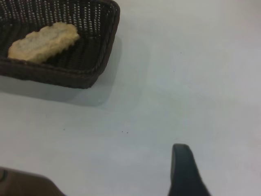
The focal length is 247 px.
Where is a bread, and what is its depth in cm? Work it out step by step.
Pixel: (42, 41)
Opposite edges: (36, 32), (49, 57)
Size in the image = √((49 - 36)² + (57 - 32)²) = 28 px
True size ≈ 6.1 cm
Depth = focal length · true size / size in the image = 247 · 6.1 / 28 = 53.8 cm
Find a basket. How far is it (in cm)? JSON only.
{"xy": [102, 49], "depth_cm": 43.8}
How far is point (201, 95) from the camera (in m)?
0.507
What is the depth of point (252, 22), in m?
0.620
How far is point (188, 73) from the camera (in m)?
0.536
